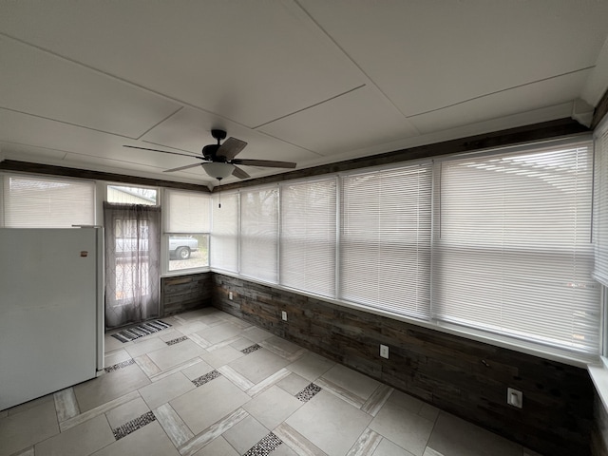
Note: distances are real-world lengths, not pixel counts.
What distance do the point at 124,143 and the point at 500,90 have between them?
336cm

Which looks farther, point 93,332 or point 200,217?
point 200,217

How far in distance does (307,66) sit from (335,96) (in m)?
0.36

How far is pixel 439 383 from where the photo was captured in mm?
2242

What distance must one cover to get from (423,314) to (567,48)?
81.9 inches

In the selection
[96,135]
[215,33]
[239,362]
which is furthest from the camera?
[239,362]

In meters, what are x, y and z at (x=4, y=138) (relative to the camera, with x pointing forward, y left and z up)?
(2.41, 3.02, 0.90)

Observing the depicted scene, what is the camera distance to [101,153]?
2.96 m

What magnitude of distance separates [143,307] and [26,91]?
11.7ft

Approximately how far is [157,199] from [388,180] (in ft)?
13.0

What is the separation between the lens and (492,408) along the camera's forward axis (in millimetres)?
1980

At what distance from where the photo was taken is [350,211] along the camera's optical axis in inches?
113

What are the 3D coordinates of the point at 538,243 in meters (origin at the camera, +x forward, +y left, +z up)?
(1.81, -1.77, -0.12)

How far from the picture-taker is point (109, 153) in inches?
116

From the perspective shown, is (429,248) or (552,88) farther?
(429,248)

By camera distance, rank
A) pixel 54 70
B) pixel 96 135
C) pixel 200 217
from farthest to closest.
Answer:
pixel 200 217 → pixel 96 135 → pixel 54 70

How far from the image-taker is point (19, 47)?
114 cm

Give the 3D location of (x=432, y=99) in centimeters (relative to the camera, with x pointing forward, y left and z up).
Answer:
(163, -88, 88)

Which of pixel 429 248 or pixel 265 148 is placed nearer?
pixel 429 248

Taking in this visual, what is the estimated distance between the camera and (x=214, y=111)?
1813 millimetres

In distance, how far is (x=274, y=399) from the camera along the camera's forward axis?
2.35 meters

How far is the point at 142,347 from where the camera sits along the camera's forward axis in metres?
3.32

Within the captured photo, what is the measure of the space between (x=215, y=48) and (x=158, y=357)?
3.49m
